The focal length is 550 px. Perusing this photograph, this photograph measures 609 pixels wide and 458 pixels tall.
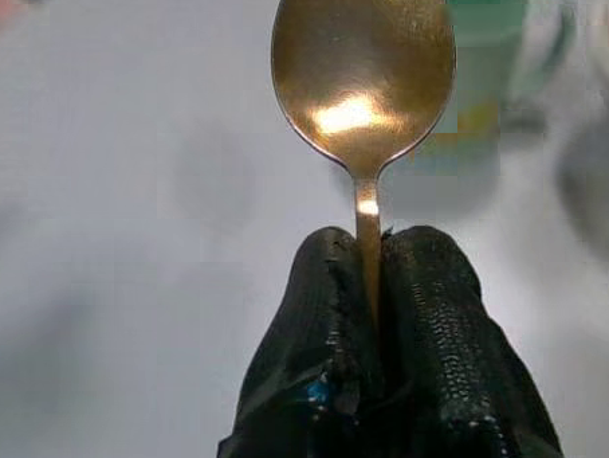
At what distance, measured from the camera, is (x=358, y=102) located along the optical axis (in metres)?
0.117

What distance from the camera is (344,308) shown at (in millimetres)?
72

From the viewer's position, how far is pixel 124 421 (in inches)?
7.92

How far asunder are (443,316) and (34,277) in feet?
0.712

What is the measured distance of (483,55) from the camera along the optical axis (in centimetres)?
23.0

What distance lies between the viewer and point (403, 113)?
116 millimetres

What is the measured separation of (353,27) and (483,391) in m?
0.085

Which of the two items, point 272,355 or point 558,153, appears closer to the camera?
point 272,355

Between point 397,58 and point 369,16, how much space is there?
11mm

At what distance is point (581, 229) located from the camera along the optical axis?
0.236 meters

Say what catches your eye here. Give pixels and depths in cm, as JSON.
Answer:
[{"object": "gold spoon", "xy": [362, 36], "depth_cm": 11.7}]

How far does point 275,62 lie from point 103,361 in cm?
14.7

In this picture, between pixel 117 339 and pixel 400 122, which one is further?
pixel 117 339

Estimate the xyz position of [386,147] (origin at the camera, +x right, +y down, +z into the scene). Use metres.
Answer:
(0.018, -0.018, 0.116)

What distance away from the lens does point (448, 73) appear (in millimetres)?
116

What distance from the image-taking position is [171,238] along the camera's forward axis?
0.247 meters

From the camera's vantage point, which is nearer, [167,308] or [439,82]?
[439,82]

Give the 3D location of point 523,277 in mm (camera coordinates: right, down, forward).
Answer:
(91, 20, 223)
